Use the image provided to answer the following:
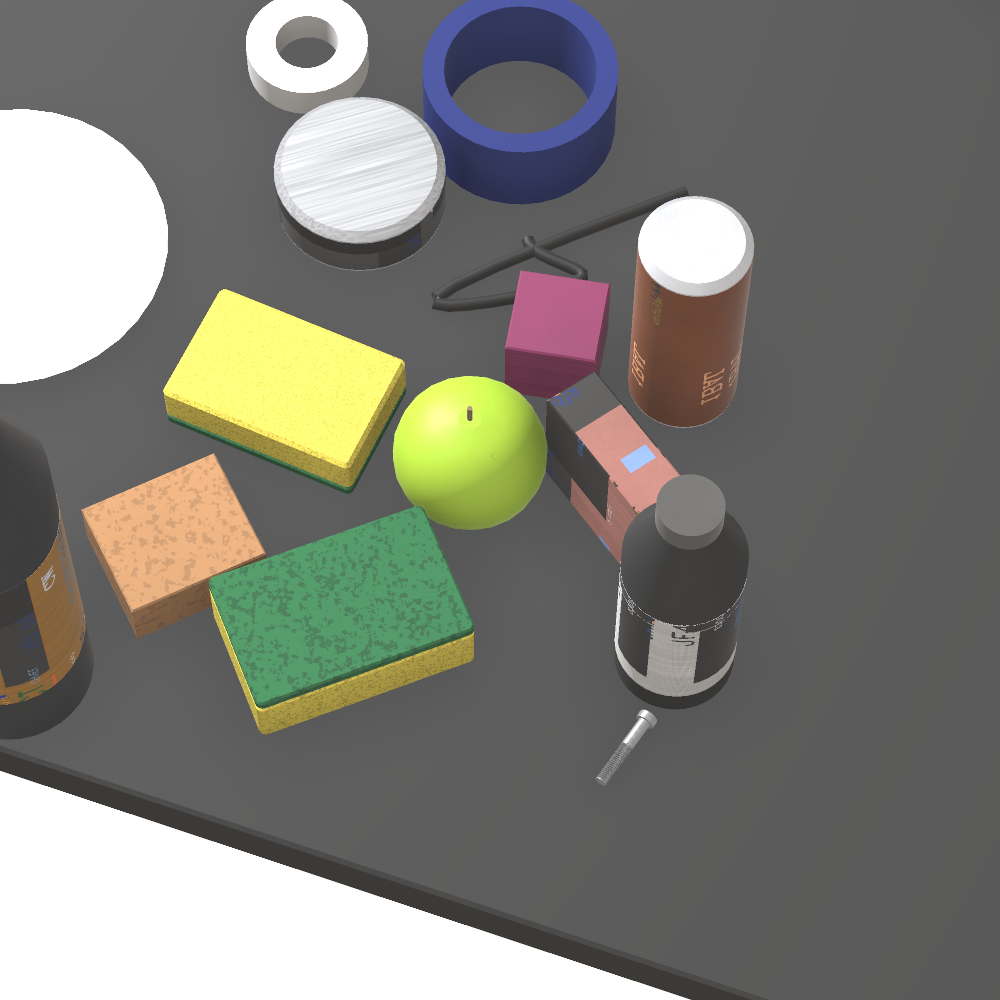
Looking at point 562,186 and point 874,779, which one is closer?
point 874,779

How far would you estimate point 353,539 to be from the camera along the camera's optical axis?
1.635m

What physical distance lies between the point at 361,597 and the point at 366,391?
11.3 centimetres

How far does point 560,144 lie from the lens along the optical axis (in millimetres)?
1722

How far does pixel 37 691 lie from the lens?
62.63 inches

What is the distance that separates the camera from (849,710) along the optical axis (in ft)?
5.368

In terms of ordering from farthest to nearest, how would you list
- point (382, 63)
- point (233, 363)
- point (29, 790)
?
point (29, 790) > point (382, 63) > point (233, 363)

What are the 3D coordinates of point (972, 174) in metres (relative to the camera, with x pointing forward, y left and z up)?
(1.771, -0.238, 0.164)

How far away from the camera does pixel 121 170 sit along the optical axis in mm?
1755

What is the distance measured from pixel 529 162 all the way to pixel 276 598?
0.265m

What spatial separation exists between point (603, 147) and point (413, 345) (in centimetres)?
14.2

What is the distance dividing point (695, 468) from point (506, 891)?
236 millimetres

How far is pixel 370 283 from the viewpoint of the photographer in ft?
5.712

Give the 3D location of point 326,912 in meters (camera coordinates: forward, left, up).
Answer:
(2.544, 0.126, -0.299)

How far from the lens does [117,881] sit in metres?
2.554

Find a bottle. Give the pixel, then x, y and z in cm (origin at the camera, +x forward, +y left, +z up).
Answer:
[680,595], at (153.6, -7.9, -4.2)

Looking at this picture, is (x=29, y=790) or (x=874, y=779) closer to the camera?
(x=874, y=779)

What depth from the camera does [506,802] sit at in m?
1.615
